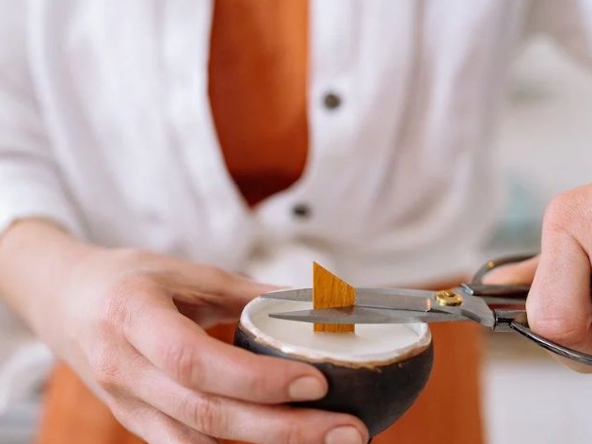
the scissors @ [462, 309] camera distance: 61.6 centimetres
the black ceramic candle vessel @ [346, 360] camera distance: 58.8 centimetres
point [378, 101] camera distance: 87.7 centimetres
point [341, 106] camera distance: 87.8 centimetres
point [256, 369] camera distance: 57.6 centimetres
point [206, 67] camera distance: 86.9 centimetres
